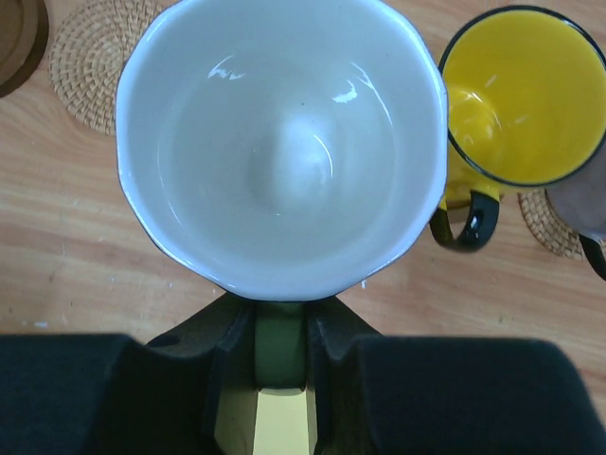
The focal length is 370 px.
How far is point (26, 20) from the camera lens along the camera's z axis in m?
0.239

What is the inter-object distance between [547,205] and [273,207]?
0.237 m

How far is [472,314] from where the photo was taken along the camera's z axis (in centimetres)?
26.4

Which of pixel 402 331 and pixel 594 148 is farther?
pixel 402 331

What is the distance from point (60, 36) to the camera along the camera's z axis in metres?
0.245

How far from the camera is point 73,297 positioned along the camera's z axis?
244 millimetres

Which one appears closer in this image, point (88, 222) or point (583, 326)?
point (88, 222)

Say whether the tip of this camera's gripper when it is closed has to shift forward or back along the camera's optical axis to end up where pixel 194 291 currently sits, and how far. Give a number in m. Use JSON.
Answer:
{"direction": "forward", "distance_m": 0.101}

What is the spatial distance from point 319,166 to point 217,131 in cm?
3.4

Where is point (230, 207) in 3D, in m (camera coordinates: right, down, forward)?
(-0.021, -0.005, 0.113)

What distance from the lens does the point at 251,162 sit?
12.0 cm

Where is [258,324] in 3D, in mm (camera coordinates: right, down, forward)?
(-11, 27, 99)

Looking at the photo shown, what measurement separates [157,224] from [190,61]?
43 mm

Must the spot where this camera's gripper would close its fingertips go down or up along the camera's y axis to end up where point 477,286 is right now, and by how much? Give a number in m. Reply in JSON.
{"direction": "down", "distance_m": 0.025}

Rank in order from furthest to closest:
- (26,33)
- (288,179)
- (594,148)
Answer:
(26,33)
(594,148)
(288,179)

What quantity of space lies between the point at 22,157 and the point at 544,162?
321mm

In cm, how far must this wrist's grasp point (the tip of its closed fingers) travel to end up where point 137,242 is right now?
14.4

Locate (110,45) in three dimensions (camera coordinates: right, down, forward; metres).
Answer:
(-0.129, -0.122, 0.246)

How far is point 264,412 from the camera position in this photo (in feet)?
0.812

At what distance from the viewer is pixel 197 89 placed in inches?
3.96

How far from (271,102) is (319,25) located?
2.8 cm

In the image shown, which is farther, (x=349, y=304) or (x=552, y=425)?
(x=349, y=304)

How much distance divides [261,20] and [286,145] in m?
0.038

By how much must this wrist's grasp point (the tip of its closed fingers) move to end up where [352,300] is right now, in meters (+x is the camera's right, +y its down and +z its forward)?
(0.043, 0.034, 0.109)

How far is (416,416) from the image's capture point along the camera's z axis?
2.9cm

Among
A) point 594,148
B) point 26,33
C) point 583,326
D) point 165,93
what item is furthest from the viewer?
point 583,326

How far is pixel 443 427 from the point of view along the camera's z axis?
0.094 ft
